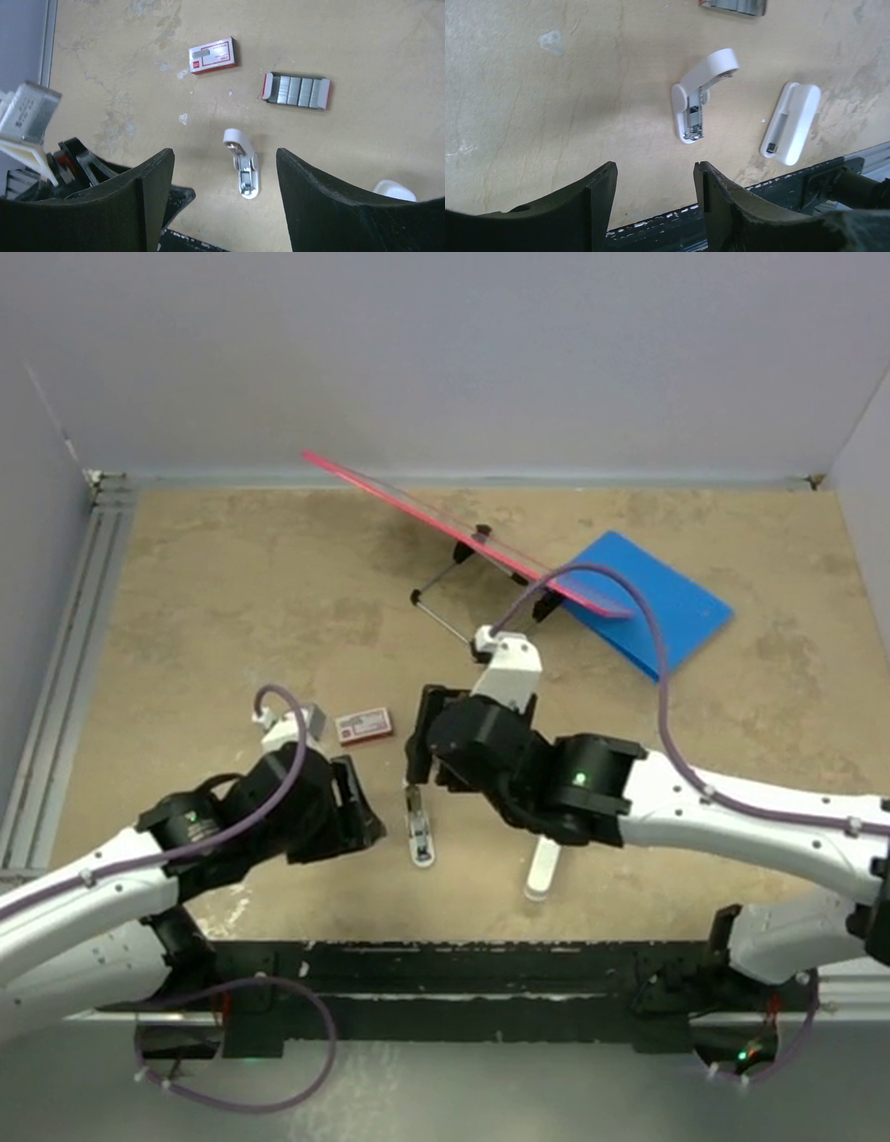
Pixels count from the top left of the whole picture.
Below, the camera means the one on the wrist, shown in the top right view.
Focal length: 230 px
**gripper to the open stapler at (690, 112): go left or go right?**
Right.

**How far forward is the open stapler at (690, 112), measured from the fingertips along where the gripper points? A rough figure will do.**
About 3 in.

